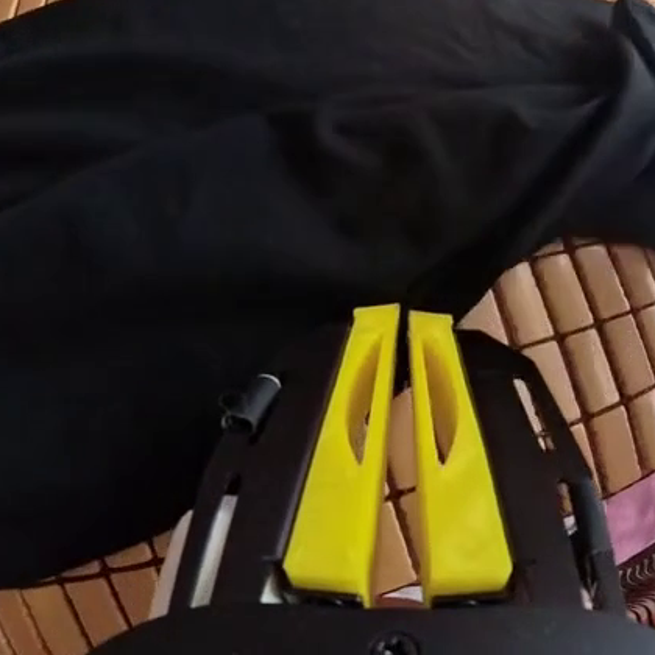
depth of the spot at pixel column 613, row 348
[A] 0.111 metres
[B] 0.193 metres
[B] 0.193 metres
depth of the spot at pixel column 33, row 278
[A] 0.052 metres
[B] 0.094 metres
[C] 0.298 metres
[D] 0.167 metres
[D] 0.167 metres
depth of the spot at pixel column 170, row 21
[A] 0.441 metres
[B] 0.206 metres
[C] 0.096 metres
[B] 0.206 metres
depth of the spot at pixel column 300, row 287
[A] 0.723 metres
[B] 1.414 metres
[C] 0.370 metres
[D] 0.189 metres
[D] 0.189 metres
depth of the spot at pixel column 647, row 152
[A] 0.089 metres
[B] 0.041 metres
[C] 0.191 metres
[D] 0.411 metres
[C] 0.191 metres
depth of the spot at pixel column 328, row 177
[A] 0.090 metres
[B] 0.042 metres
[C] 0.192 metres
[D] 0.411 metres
[C] 0.192 metres
